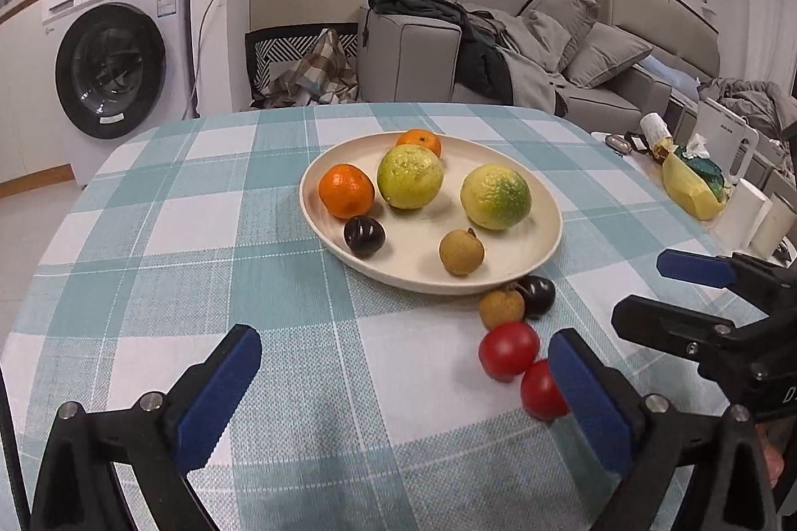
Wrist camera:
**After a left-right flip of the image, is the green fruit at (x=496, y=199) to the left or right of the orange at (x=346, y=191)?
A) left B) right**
A

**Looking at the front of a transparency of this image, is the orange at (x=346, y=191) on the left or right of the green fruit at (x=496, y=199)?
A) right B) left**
B

